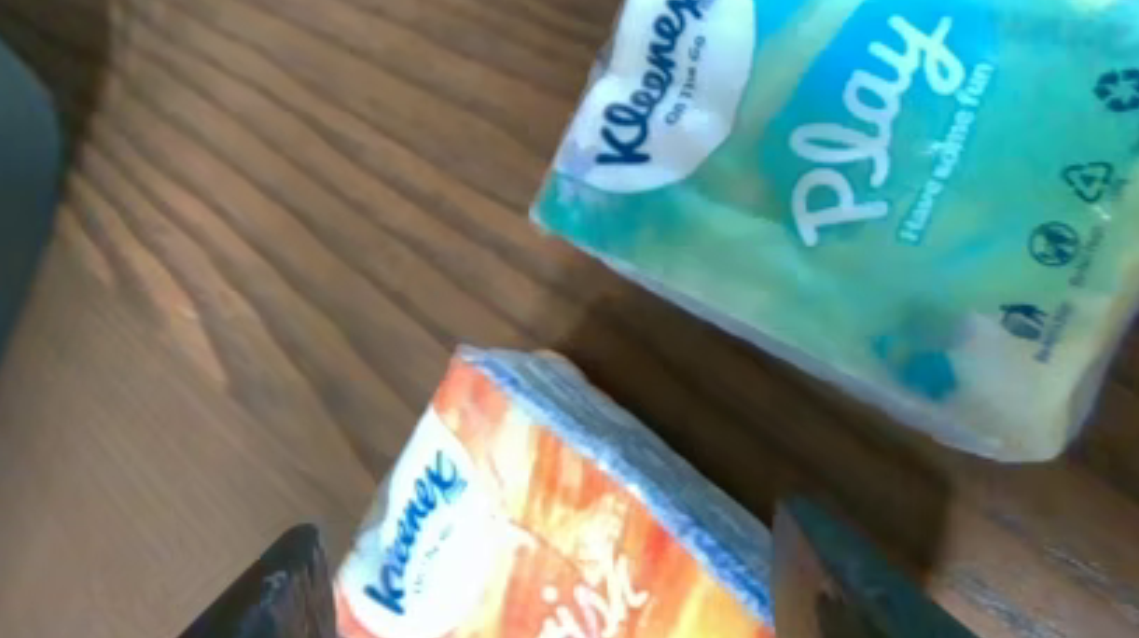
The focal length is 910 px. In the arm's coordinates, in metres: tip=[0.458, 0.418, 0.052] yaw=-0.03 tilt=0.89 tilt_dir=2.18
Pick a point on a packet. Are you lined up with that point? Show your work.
Packet: pixel (558, 569)
Where the gripper would land if lowered vertically: (654, 566)
Error right in the image ≈ -0.015 m
Error up in the image ≈ 0.000 m
Image right, in the arm's axes = (cos(yaw), sin(yaw)) = (cos(-0.03), sin(-0.03)) = (1.000, -0.030)
Image up, in the arm's axes = (-sin(yaw), cos(yaw)) = (0.030, 1.000)
Move = error right * image right + error up * image up = -0.015 * (1.000, -0.030) + 0.000 * (0.030, 1.000) = (-0.015, 0.000) m
Target = tip + move = (0.458, 0.418) + (-0.015, 0.000) = (0.443, 0.418) m
Distance to move = sqrt((-0.015)^2 + 0.000^2) = 0.015 m
Lined up (within 0.02 m)? 0.015 < 0.02, so yes
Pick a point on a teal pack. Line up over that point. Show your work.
Teal pack: pixel (894, 144)
Where the gripper would land if lowered vertically: (654, 566)
Error right in the image ≈ 0.036 m
Error up in the image ≈ 0.049 m
Image right, in the arm's axes = (cos(yaw), sin(yaw)) = (cos(-0.03), sin(-0.03)) = (1.000, -0.030)
Image up, in the arm's axes = (-sin(yaw), cos(yaw)) = (0.030, 1.000)
Move = error right * image right + error up * image up = 0.036 * (1.000, -0.030) + 0.049 * (0.030, 1.000) = (0.037, 0.048) m
Target = tip + move = (0.458, 0.418) + (0.037, 0.048) = (0.495, 0.466) m
Distance to move = sqrt(0.037^2 + 0.048^2) = 0.061 m
Lined up before moving (within 0.02 m)? 0.061 >= 0.02, so no
